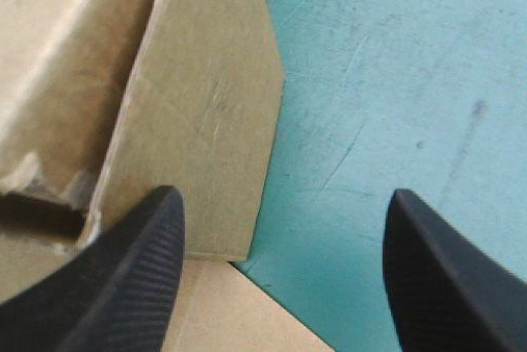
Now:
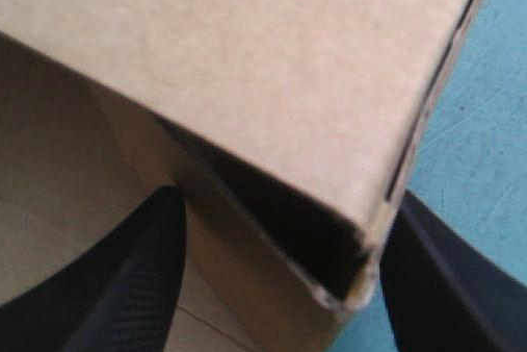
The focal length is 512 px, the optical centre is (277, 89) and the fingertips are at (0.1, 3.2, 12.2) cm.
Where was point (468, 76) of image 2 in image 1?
out of view
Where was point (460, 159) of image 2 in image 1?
[320, 22]
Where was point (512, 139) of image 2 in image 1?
out of view
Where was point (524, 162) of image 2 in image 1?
[374, 13]
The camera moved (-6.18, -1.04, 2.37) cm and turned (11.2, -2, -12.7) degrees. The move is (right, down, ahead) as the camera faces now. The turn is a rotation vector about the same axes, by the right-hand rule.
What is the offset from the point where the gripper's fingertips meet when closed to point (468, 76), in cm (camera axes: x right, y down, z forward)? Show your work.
Match in image 1: out of view, so can't triangulate
Depth by eye: about 30.0 cm
Right of the camera = (x - centre x) * depth / focal length = (468 - 277) * 30.0 / 512 = 11.2 cm
Down from the camera = (y - centre y) * depth / focal length = (76 - 89) * 30.0 / 512 = -0.8 cm
From the fingertips = (right, down, depth) - fingertips = (11.2, -0.8, 30.0) - (0.1, 3.2, 12.2) = (11.1, -4.0, 17.8) cm
Between the fingers? no
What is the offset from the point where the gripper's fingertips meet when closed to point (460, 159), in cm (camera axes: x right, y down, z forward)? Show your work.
Match in image 1: (320, 22)
Lens distortion: small
Corrected for the turn = (320, 22) rotated by (-11.2, 2, 12.7) degrees = (340, 135)
Disparity in x = 340 - 460 = -120 px
Pixels from centre = 340 - 277 = 63 px
Depth = (focal length * move right - pixels from centre * move ahead) / disparity = (512 * (-6.18) - 63 * 2.37) / (-120) = (-3164.16 - 149.31) / (-120) = -3313.47 / (-120) = 27.6 cm
Right of the camera = (x - centre x) * depth / focal length = (460 - 277) * 27.6 / 512 = 9.9 cm
Down from the camera = (y - centre y) * depth / focal length = (159 - 89) * 27.6 / 512 = 3.8 cm
From the fingertips = (right, down, depth) - fingertips = (9.9, 3.8, 27.6) - (0.1, 3.2, 12.2) = (9.8, 0.6, 15.4) cm
Between the fingers? no
